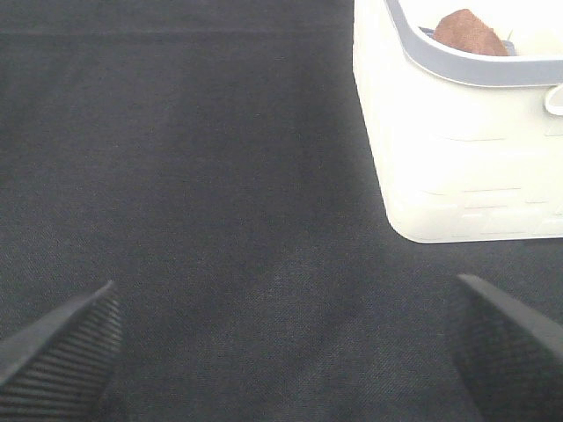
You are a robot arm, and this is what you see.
Figure out whether the surface at x=128, y=63 or the rust-brown folded towel at x=471, y=34 is nearer the camera.
The rust-brown folded towel at x=471, y=34.
Checking: how far is the rust-brown folded towel at x=471, y=34 from the surface at x=7, y=317? A rough figure will do.
53 cm.
Depth estimate for the surface at x=386, y=143, please. A rough figure will do.
40 cm.
Find which of the surface at x=505, y=61 and the surface at x=314, y=383 lies farther from the camera.
The surface at x=314, y=383.
